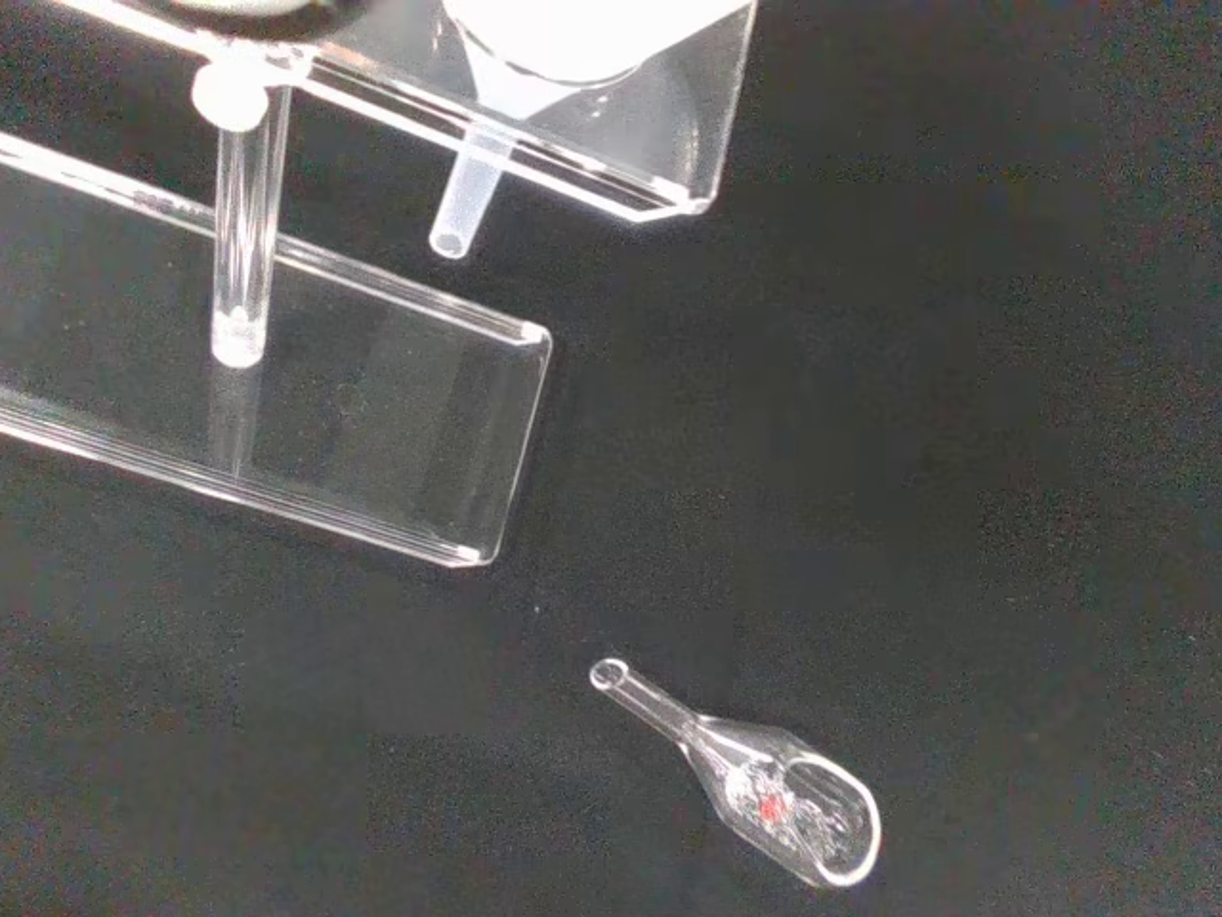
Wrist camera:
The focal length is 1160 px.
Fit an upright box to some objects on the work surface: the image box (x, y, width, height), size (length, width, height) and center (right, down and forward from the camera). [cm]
clear glass weighing funnel: [590, 659, 290, 229], [10.9, 3.2, 1.8], [4.1, 10.0, 37.8] cm

